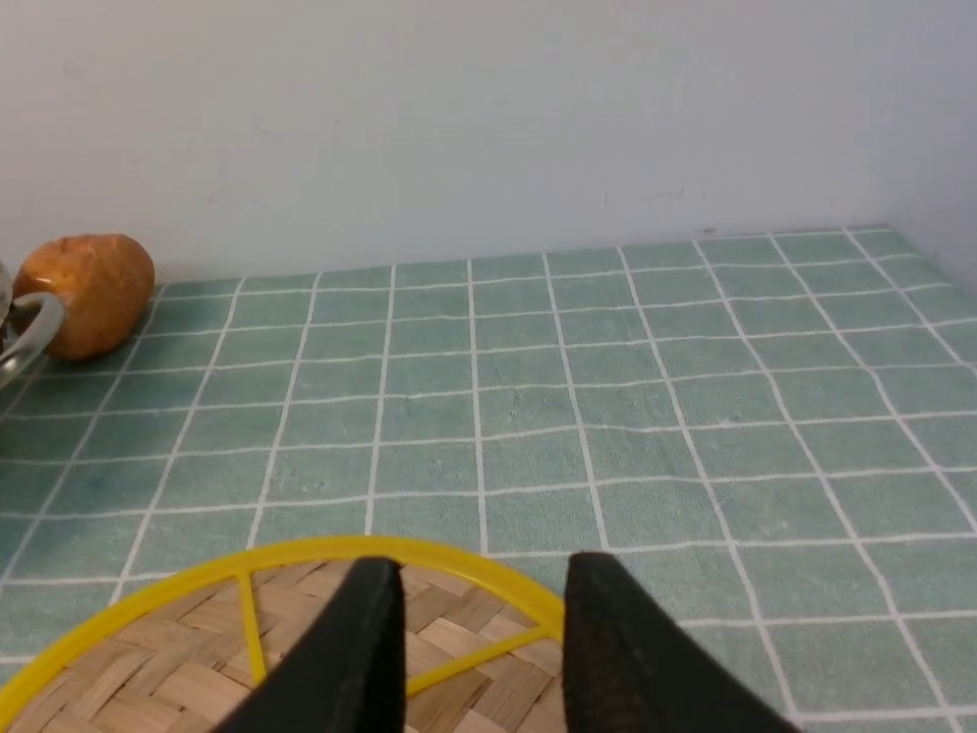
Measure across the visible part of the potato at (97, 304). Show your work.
Real size ≈ 5.8 cm
Opposite edges: (61, 239), (120, 343)
Size in pixels = sqrt((120 - 61)^2 + (343 - 239)^2) = 120 px
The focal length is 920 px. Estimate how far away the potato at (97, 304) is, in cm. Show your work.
Depth = focal length * real size / size in pixels = 920 * 5.8 / 120 = 44.5 cm
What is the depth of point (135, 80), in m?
0.47
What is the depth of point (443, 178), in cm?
50.4
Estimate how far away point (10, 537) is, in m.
0.36
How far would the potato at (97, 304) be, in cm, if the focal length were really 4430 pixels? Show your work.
Depth = focal length * real size / size in pixels = 4430 * 5.8 / 120 = 214.1 cm
